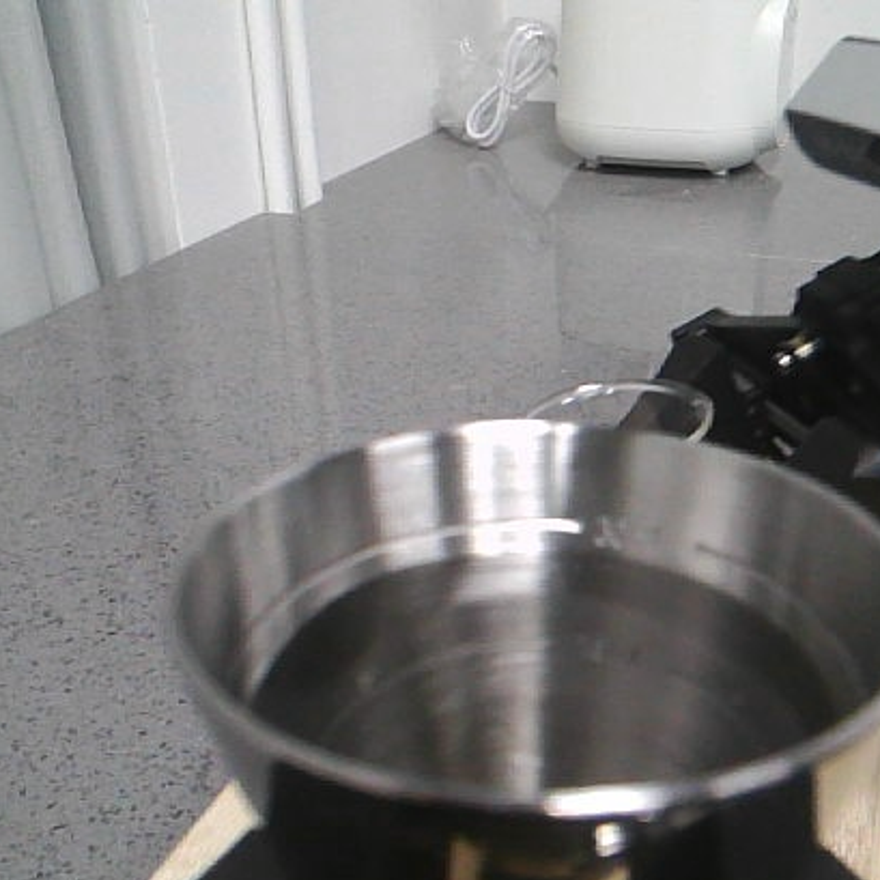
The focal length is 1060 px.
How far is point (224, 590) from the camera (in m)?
0.083
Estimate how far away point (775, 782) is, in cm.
5.4
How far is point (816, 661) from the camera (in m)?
0.089
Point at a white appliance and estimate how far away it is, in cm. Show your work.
Pixel: (668, 80)
Opposite edges: (560, 86), (784, 86)
Apparent span = 784 - 560 = 224 px
Actual span ≈ 20.3 cm
Depth = focal length × actual span / apparent span = 1060 × 20.3 / 224 = 96.1 cm
